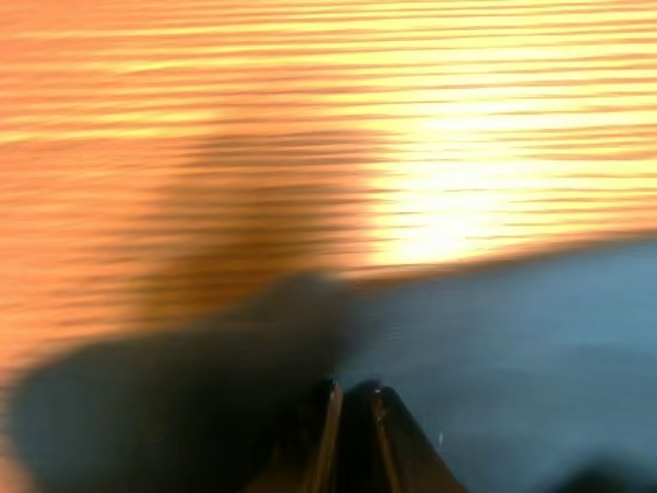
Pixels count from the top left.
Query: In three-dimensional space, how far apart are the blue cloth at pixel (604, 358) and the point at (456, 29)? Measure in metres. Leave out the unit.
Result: 0.106
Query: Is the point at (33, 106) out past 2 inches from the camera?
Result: yes
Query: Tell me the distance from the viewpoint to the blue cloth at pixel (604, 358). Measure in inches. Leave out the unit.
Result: 4.9
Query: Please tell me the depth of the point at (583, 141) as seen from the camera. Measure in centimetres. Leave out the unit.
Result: 12.6
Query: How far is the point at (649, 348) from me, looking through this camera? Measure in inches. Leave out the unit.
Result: 4.9
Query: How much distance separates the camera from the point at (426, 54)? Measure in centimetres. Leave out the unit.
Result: 12.7
